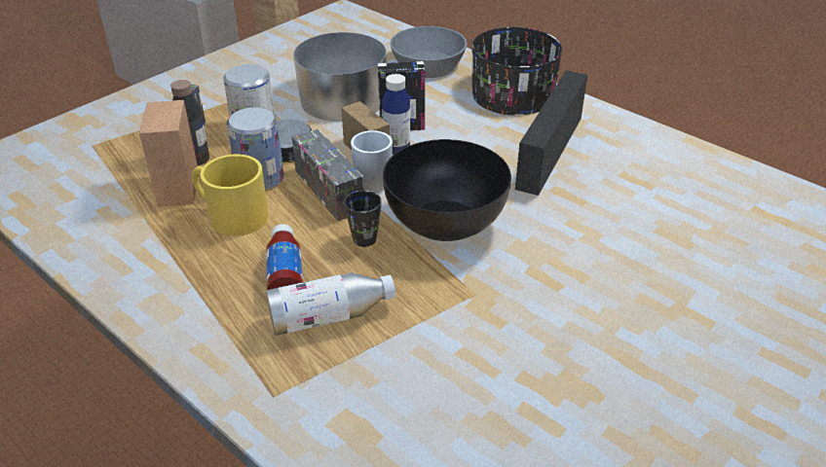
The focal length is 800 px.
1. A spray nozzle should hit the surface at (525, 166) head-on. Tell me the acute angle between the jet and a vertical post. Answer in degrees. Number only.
90
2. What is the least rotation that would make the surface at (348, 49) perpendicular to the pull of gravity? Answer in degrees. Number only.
88
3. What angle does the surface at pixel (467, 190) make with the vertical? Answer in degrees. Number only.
43
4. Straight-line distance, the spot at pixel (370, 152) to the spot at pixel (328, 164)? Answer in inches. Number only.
2.5
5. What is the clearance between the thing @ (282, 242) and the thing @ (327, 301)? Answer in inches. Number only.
0.3
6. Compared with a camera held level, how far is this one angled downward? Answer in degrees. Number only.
39
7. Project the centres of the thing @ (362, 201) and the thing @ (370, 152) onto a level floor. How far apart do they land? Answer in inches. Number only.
5.2
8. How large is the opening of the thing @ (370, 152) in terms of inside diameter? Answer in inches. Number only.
2.1
